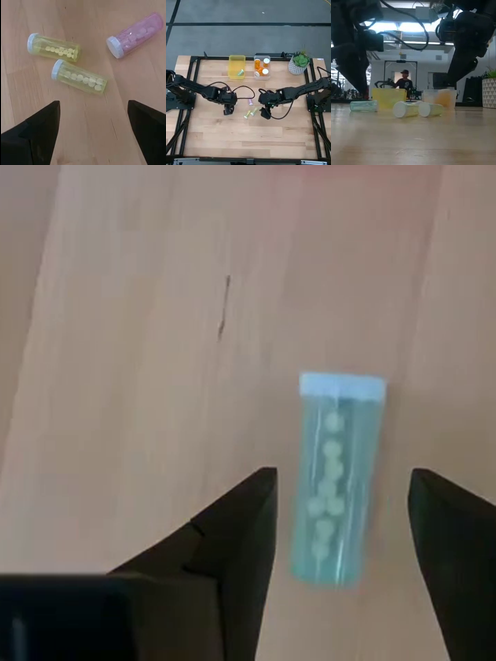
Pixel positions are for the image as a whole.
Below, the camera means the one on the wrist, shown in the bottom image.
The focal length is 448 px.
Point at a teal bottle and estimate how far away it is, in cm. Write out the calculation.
Position in the image: (334, 480)
Endpoints: (333, 584), (343, 373)
Apparent size = √((343 − 333)² + (584 − 373)²) = 211 px
Physical size ≈ 7.1 cm
Depth = focal length × physical size / apparent size = 448 × 7.1 / 211 = 15.1 cm
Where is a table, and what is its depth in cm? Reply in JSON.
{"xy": [106, 372], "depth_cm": 16.6}
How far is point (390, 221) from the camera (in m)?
0.155
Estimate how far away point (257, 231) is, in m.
0.161
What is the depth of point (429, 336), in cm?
15.2
